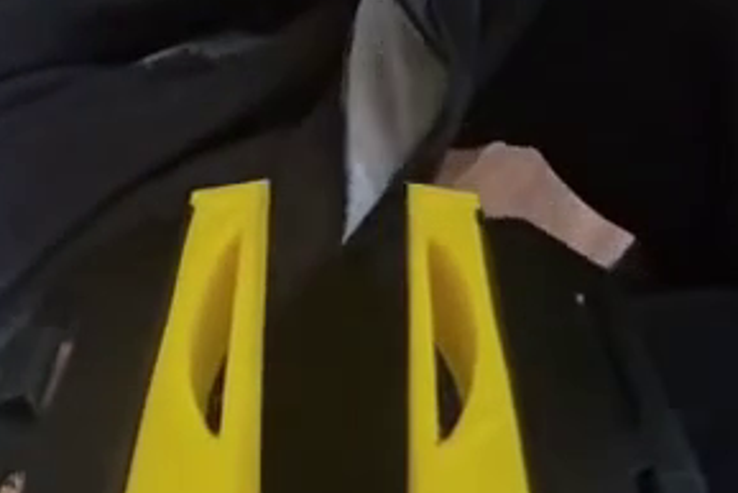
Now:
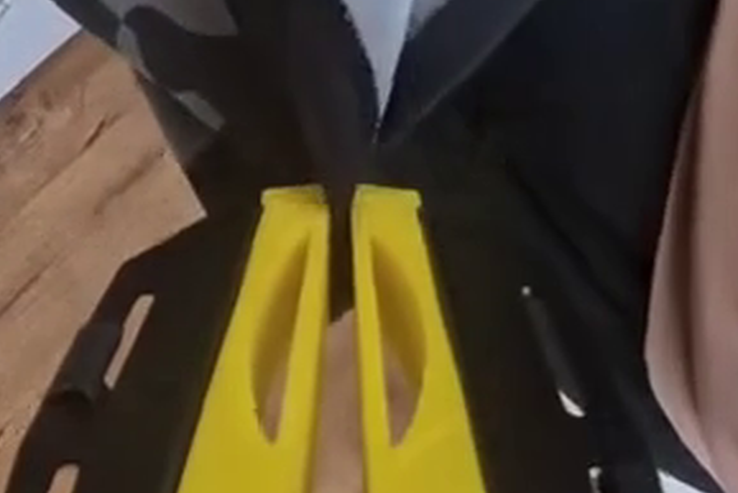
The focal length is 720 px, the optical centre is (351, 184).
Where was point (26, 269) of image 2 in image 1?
out of view
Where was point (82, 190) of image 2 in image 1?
out of view
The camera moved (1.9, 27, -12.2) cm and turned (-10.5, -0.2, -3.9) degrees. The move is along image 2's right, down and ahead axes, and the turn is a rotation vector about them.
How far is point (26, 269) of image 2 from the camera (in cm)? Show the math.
In image 1: out of view, so can't triangulate
Depth by eye ≈ 104.9 cm
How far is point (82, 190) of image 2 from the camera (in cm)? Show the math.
In image 1: out of view, so can't triangulate
Depth by eye ≈ 107.7 cm
